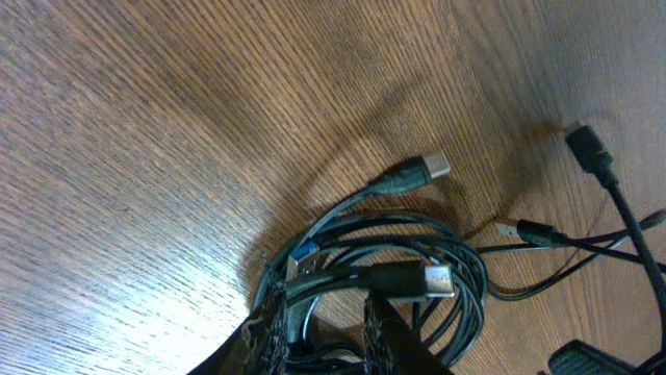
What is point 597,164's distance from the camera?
0.171m

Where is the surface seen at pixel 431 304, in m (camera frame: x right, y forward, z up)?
(0.055, 0.189, -0.065)

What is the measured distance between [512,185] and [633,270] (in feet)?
0.694

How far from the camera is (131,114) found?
3.81 inches

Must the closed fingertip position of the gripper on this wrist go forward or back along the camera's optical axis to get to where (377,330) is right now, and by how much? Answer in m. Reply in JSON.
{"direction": "back", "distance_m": 0.021}

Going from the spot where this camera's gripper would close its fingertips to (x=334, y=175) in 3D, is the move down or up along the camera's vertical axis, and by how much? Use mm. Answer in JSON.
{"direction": "up", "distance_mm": 39}

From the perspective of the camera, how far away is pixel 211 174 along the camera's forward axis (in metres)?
0.113

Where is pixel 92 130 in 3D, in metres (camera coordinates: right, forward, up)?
(-0.068, 0.095, 0.016)

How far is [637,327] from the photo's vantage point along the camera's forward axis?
35.4cm

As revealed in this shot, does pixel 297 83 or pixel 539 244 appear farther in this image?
pixel 539 244

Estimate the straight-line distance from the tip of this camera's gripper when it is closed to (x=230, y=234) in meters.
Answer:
0.050

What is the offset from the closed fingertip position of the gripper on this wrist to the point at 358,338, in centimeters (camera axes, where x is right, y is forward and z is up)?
(1.4, 8.1, -4.5)

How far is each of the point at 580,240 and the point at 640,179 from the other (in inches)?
2.44

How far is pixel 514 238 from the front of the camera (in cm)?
19.8

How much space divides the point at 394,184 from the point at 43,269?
0.125 m

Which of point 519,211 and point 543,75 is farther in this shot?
point 519,211

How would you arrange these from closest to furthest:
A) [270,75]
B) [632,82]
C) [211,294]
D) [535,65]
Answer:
[270,75]
[211,294]
[535,65]
[632,82]

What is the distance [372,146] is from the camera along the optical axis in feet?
0.439

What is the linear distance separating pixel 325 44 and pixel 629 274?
33.7 centimetres

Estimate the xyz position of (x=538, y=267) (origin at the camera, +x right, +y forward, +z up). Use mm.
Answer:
(136, 223, -53)

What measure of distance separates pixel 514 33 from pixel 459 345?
0.159 metres

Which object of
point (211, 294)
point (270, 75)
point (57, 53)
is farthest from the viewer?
point (211, 294)

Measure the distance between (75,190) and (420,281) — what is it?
0.110 meters

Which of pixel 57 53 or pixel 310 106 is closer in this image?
pixel 57 53

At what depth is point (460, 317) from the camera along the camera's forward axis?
18.4 centimetres

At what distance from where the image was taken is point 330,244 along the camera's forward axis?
0.466 feet

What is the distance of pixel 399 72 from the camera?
0.126 m
